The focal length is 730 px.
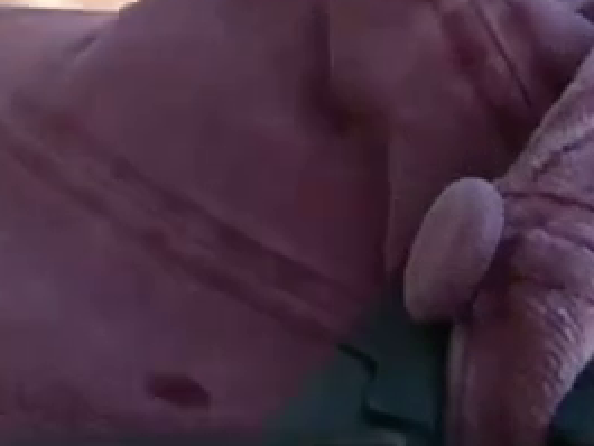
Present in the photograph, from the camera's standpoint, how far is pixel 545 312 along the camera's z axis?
0.245 feet

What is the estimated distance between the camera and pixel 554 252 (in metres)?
0.078

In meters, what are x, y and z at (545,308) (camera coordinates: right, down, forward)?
(0.026, 0.009, 0.075)

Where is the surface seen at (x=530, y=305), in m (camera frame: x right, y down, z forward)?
(0.025, 0.009, 0.076)

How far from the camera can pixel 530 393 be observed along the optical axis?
66mm

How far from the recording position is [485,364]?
72 mm

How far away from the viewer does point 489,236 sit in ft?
0.264

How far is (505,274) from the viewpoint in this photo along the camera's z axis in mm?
80

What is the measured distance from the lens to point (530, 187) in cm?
8.4

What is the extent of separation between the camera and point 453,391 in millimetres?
72

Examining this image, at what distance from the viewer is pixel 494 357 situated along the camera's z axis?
0.237 feet
